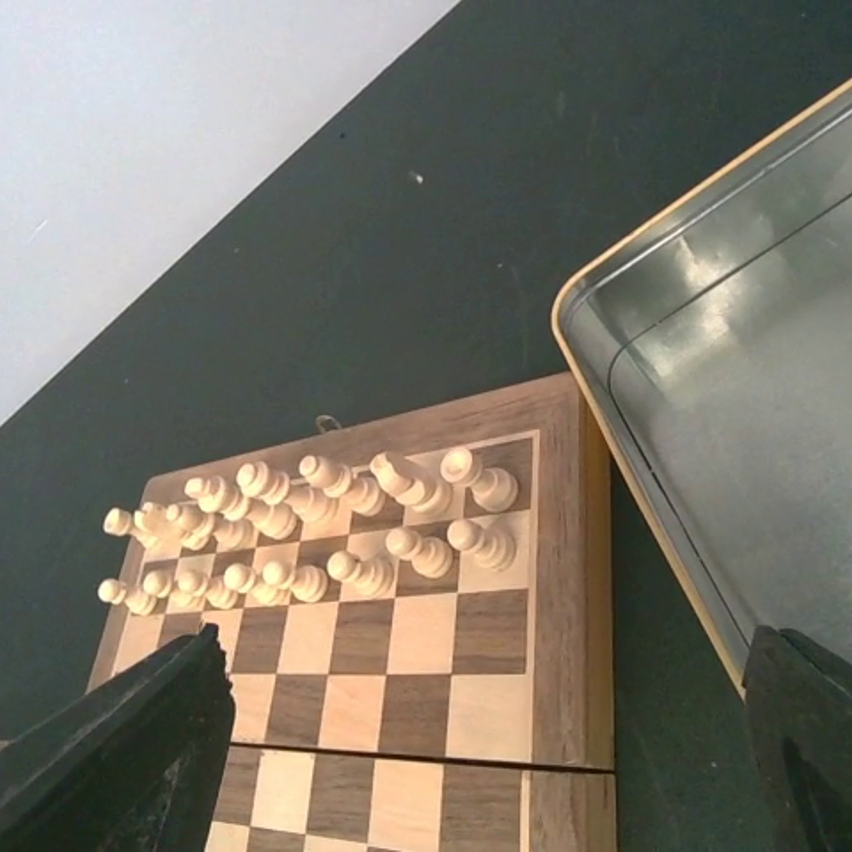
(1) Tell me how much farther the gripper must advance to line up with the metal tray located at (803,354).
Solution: 16.9 cm
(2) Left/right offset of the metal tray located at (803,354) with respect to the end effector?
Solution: right: 11.7 cm
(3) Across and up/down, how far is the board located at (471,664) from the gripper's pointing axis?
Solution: left: 0.3 cm, down: 11.3 cm
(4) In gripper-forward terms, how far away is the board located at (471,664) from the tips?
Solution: 11.5 cm
